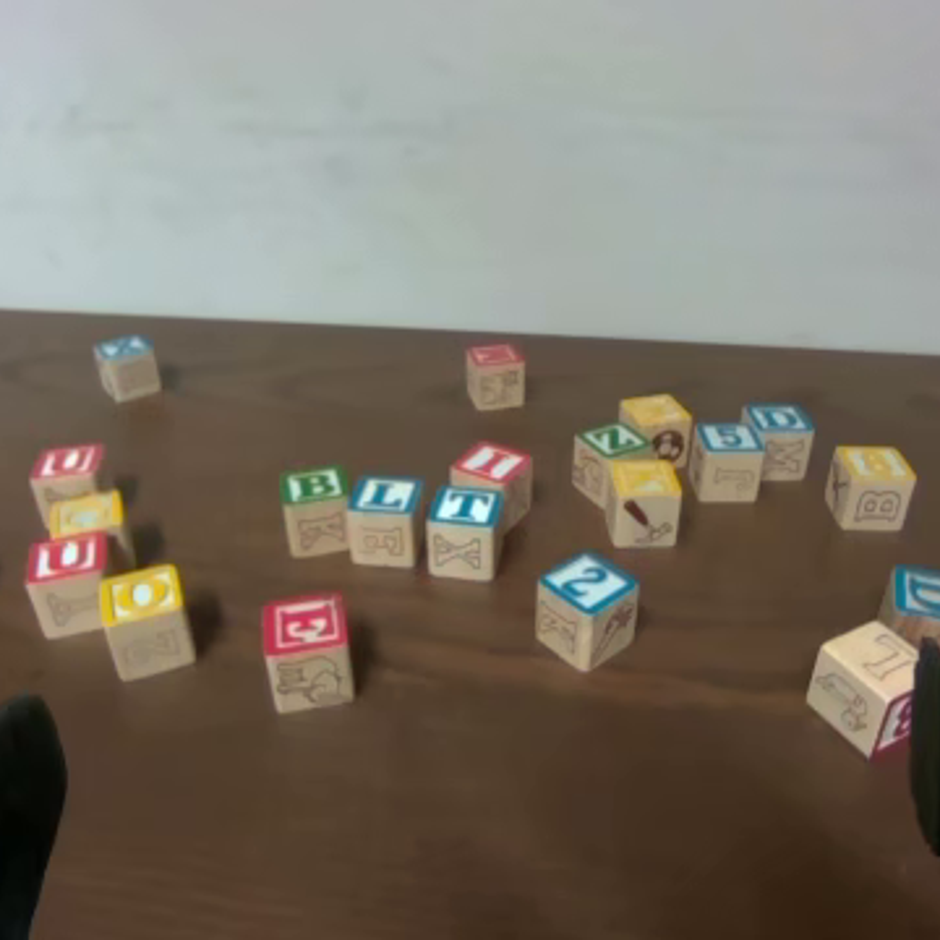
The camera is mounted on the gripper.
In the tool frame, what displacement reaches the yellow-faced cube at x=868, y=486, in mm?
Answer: It's 183 mm right, 105 mm down and 292 mm forward.
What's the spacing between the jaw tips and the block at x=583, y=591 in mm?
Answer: Distance from the fingertips to the block at x=583, y=591: 237 mm.
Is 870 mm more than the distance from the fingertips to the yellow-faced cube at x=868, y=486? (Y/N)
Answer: Y
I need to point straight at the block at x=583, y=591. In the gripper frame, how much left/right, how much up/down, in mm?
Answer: In the gripper's frame, pointing the fingers straight at the block at x=583, y=591 calls for a shift of 38 mm right and 109 mm down.
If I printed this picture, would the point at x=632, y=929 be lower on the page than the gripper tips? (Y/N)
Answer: Y.
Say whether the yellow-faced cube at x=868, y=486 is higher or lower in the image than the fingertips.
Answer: The yellow-faced cube at x=868, y=486 is higher in the image.
